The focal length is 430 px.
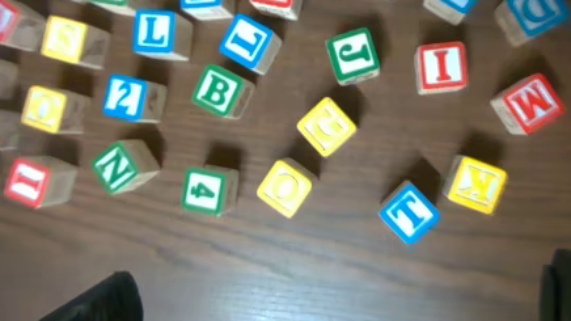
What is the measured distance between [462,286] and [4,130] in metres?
0.37

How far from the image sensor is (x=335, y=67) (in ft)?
0.93

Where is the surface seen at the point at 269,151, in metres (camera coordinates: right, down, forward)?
(-0.011, -0.007, 0.327)

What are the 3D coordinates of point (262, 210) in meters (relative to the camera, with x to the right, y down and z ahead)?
(-0.016, 0.038, 0.331)

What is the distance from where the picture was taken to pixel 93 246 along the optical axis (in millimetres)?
364

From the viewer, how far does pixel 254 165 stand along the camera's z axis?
0.33 metres

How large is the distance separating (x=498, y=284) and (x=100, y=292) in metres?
0.29

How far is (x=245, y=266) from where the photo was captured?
0.34m

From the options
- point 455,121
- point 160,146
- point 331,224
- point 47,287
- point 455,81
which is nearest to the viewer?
point 455,81

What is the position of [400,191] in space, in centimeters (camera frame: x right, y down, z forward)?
(7.7, 2.1, 27.9)

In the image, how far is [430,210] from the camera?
27.4 centimetres

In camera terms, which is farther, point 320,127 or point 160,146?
point 160,146

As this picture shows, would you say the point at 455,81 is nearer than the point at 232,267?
Yes

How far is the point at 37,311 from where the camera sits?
0.38 metres

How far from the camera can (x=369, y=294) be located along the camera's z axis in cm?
31.7

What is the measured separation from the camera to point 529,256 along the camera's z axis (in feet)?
0.95

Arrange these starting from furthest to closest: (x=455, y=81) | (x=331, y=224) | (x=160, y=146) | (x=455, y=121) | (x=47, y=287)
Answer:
(x=47, y=287)
(x=160, y=146)
(x=331, y=224)
(x=455, y=121)
(x=455, y=81)

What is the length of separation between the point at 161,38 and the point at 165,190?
11.7 centimetres

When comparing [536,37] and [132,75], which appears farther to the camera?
[132,75]

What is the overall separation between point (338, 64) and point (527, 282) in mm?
205

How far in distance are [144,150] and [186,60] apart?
0.08 metres

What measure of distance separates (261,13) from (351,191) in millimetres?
151

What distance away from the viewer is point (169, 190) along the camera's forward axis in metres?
0.35
